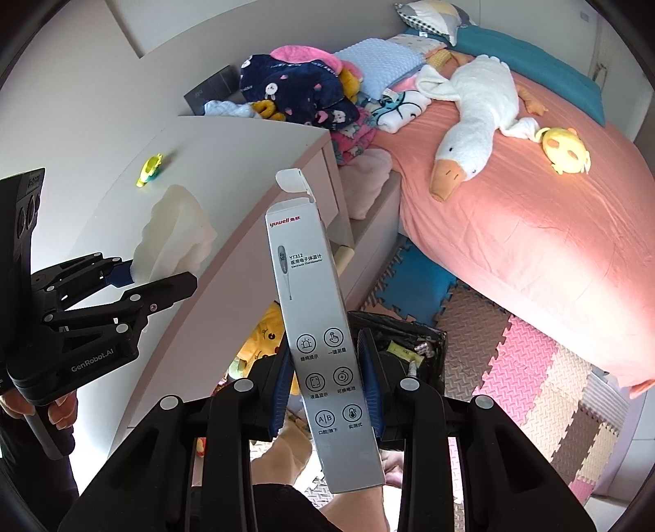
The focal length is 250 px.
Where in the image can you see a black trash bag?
[426,344]

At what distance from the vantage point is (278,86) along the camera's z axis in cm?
46.2

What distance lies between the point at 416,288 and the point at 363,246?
1.376 feet

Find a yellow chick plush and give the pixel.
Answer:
(566, 149)

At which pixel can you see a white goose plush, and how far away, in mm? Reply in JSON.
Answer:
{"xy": [470, 119], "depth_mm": 530}

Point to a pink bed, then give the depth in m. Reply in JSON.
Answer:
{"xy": [532, 229], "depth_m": 0.500}

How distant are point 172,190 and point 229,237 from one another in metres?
0.13

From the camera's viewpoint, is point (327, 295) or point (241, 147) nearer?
point (327, 295)

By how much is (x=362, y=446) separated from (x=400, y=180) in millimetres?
693

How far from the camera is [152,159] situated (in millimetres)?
342

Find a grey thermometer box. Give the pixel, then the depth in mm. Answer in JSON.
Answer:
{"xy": [319, 340], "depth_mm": 102}

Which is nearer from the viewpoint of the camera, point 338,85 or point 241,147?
point 241,147

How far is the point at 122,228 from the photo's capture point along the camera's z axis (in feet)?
1.08

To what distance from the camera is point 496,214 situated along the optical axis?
0.55 meters

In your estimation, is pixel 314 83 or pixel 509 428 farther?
pixel 314 83

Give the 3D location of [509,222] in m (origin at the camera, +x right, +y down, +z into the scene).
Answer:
(0.491, -0.141, 0.535)

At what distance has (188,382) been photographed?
29.6 centimetres

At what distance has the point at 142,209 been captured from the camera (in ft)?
1.09

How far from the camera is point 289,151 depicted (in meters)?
0.30

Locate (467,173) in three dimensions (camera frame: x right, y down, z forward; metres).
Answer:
(0.350, -0.254, 0.519)

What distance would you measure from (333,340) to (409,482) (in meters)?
0.07

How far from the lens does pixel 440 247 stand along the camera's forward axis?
0.79 meters
